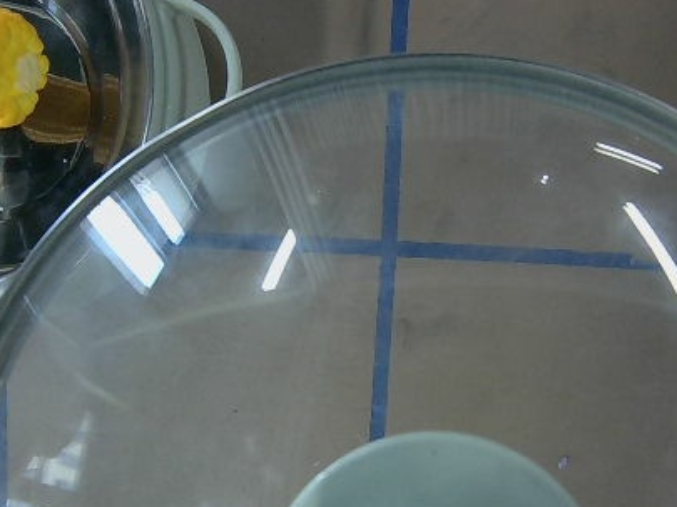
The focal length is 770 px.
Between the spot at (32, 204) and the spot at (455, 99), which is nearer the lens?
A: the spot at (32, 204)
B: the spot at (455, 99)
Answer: B
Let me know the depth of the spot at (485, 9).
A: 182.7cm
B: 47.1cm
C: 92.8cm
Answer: B
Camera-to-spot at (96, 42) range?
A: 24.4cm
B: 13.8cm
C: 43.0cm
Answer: C
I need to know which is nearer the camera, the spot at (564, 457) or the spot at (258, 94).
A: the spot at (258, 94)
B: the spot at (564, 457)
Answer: A
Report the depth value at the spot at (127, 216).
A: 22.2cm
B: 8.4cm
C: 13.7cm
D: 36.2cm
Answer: A
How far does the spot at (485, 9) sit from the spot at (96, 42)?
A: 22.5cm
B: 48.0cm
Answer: A
